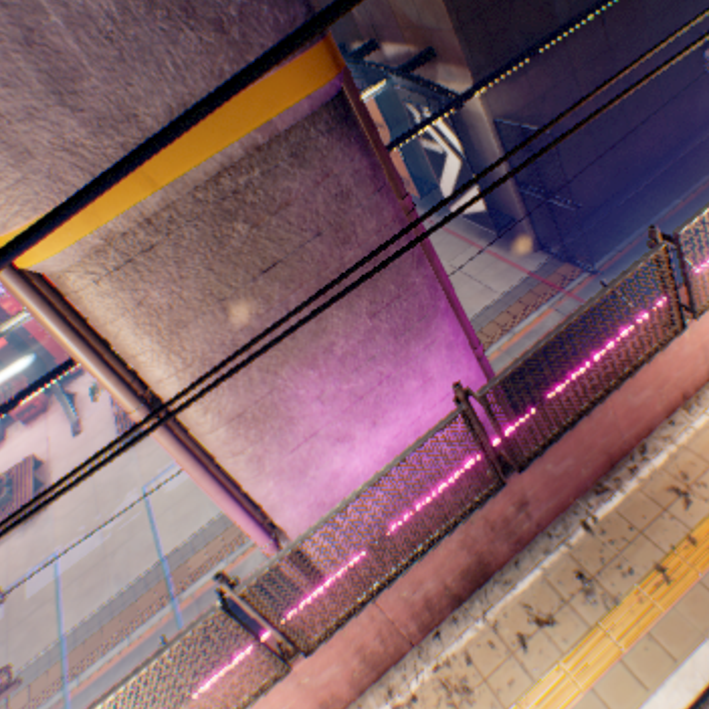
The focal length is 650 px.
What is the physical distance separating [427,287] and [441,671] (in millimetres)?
3801

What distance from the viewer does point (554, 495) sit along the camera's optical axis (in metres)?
6.86

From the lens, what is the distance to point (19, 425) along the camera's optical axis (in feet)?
90.7

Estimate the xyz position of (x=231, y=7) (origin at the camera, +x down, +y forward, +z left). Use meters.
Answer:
(-2.79, 4.94, 0.98)

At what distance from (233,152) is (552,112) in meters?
15.4

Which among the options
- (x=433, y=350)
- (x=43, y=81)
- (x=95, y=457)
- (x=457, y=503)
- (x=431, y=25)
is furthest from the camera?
(x=431, y=25)

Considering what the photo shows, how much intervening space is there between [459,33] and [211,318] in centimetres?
1319

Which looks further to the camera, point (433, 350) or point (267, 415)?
point (433, 350)

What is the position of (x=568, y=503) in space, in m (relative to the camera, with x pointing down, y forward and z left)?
(1.56, 7.03, -2.32)

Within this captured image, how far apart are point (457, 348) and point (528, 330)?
1101 cm

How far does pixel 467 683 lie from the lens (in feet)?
21.1

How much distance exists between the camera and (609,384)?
643cm

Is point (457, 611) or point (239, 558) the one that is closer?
point (457, 611)

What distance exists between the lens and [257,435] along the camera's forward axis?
698 cm

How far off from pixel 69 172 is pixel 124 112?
0.63m

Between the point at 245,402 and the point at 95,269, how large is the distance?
1994mm

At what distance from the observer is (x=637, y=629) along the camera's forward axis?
236 inches

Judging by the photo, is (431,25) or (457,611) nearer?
(457,611)

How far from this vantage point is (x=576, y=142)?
18932 millimetres

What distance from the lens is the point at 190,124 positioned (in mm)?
1497

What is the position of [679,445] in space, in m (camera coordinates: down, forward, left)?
(0.96, 6.95, -3.55)

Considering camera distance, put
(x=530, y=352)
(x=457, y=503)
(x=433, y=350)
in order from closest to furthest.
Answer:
(x=530, y=352) < (x=457, y=503) < (x=433, y=350)

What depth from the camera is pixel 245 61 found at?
5.18 m
